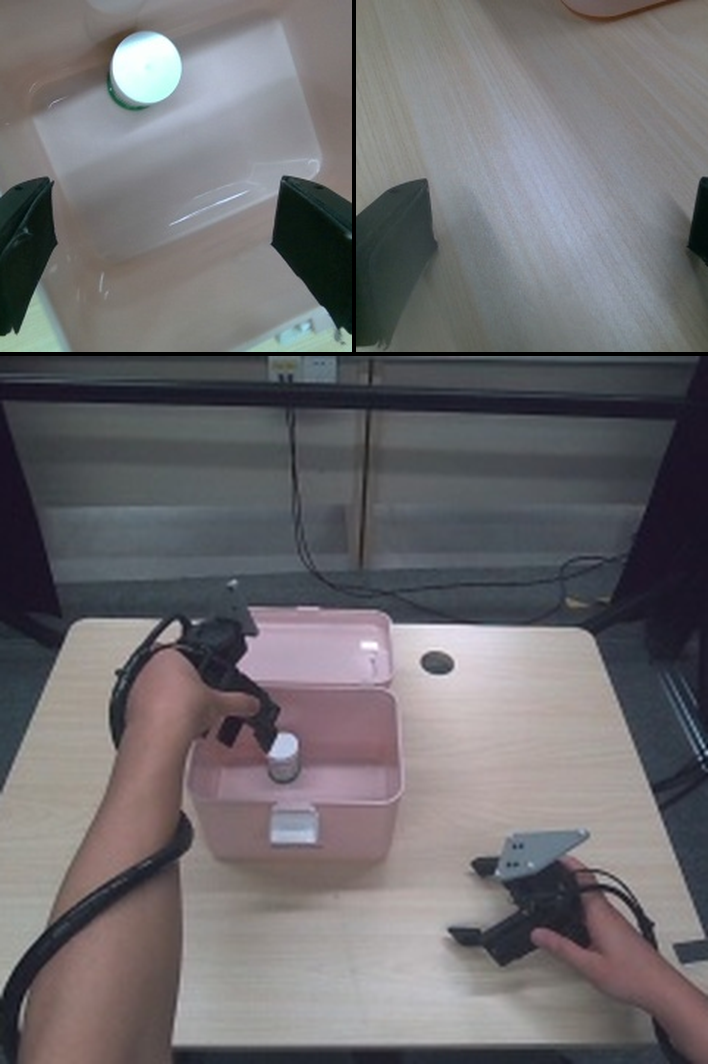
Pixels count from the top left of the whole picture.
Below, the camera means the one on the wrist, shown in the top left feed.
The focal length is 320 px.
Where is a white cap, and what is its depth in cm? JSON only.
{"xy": [147, 68], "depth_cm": 18.1}
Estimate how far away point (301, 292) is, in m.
0.144
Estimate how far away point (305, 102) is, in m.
0.255
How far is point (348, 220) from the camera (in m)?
0.073
